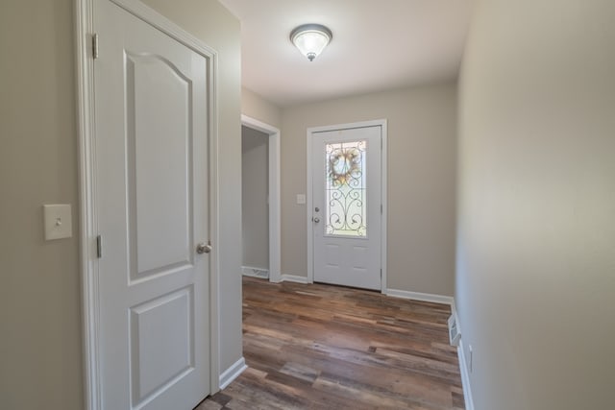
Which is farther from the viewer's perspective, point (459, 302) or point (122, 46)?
point (459, 302)

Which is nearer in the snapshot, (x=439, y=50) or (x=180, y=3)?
(x=180, y=3)

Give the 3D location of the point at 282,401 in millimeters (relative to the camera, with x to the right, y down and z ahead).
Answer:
(-153, 1186, 1694)

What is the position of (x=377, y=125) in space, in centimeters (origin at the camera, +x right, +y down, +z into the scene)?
(84, -96, 339)

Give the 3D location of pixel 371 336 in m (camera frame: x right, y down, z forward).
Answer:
(0.56, 1.15, 2.45)

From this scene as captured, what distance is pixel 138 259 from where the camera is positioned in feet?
4.33

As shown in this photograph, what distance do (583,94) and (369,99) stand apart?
124 inches

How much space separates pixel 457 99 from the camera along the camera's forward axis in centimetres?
288

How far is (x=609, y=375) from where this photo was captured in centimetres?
41

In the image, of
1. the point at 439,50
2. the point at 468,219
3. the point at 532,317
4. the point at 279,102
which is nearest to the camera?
the point at 532,317

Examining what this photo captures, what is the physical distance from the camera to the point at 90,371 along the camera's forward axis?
1115 mm

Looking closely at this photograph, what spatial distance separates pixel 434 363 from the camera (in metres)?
2.06

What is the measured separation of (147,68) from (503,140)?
156cm

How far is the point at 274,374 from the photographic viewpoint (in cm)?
194

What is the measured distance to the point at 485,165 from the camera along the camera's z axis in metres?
1.37

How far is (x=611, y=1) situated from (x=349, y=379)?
82.5 inches

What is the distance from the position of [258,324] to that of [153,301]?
149cm

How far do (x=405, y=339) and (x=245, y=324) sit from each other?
4.83 ft

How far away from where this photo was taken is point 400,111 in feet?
10.8

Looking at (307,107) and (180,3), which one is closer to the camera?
(180,3)

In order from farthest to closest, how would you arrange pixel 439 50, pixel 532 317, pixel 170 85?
pixel 439 50, pixel 170 85, pixel 532 317

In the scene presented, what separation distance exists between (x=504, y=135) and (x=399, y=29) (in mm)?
1479

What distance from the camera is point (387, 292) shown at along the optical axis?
11.1 ft
